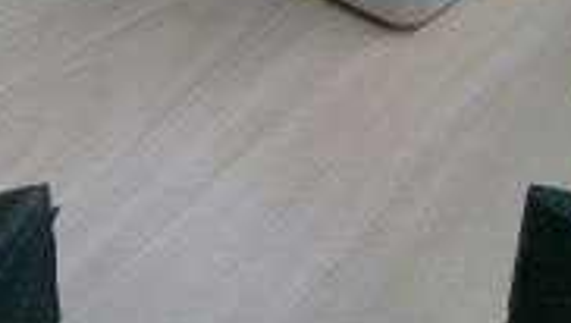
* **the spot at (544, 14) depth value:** 0.275 m
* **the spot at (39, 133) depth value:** 0.214 m
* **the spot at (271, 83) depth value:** 0.238 m
